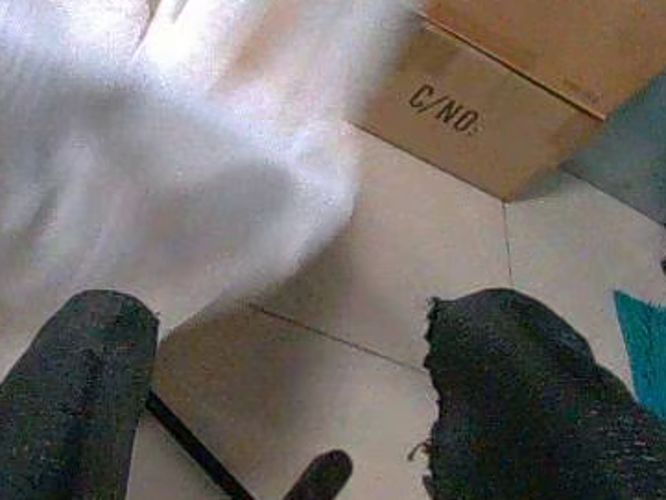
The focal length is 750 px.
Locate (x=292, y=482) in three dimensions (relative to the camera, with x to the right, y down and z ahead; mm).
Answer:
(-44, 252, 799)

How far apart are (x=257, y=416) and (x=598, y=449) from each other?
2.550 feet

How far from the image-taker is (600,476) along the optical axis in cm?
6.8

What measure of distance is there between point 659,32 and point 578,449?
105.1 centimetres

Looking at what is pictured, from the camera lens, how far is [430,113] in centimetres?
114.2

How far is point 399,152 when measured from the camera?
3.888ft

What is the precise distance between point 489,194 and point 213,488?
717 mm

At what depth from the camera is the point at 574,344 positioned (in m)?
0.089

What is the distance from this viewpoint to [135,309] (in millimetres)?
97

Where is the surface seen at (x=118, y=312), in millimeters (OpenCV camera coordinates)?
(-27, 8, 92)

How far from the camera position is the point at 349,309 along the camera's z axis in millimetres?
962

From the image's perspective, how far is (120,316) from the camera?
0.301 feet

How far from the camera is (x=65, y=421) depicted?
0.212ft

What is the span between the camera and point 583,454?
0.070 meters

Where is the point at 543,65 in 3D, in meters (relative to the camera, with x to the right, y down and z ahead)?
(0.285, -0.252, 1.054)
